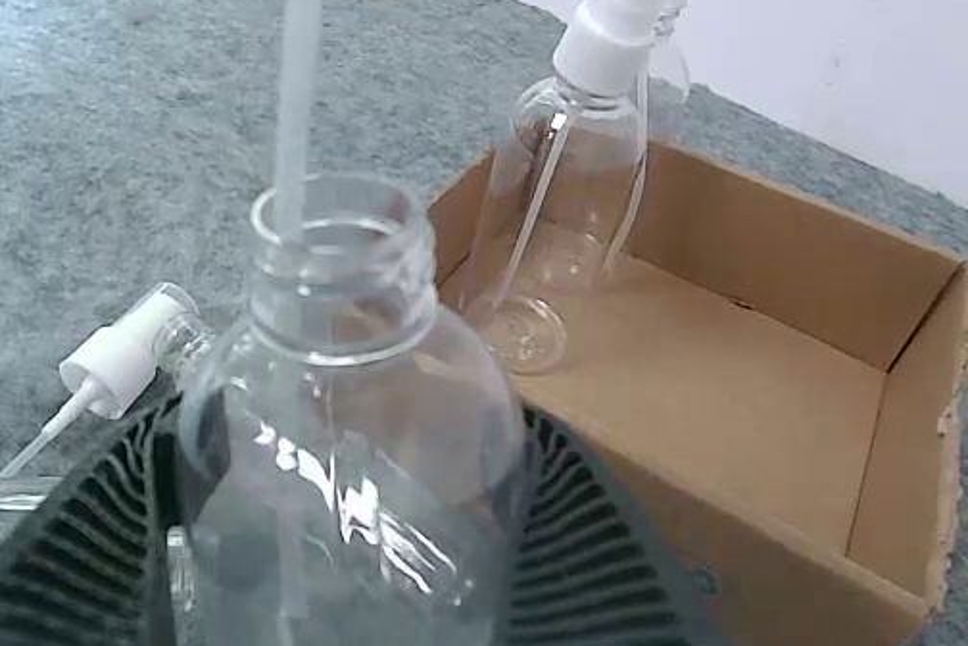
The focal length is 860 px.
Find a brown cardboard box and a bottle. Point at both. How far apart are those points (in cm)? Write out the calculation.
Brown cardboard box: at (761, 375), depth ~ 29.8 cm
Bottle: at (569, 150), depth ~ 25.4 cm
Difference across the image ~ 10.5 cm
Depth difference = 29.8 - 25.4 = 4.4 cm
Straight-line distance = sqrt(difference across the image**2 + depth difference**2) = sqrt(10.5**2 + 4.4**2) = 11.4 cm
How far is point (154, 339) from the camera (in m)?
0.259
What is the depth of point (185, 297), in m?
0.275
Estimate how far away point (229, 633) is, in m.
0.109
